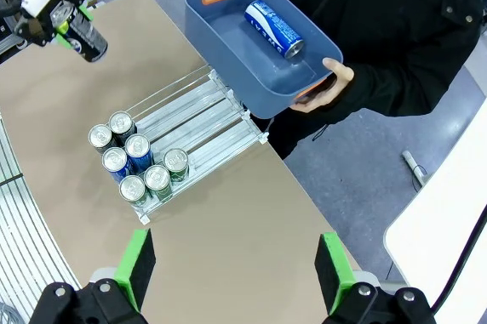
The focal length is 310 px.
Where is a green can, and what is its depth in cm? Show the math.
Location: (175, 158)
Opposite edges: (165, 165), (188, 165)
Size in the image = 188 - 165 = 23 px
True size ≈ 4.6 cm
Distance from the camera = focal length × true size / size in the image = 310 × 4.6 / 23 = 62.0 cm
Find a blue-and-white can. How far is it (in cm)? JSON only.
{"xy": [276, 31], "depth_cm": 57.6}
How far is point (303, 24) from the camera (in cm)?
56.5
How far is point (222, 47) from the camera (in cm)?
51.9
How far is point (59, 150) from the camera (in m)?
0.718
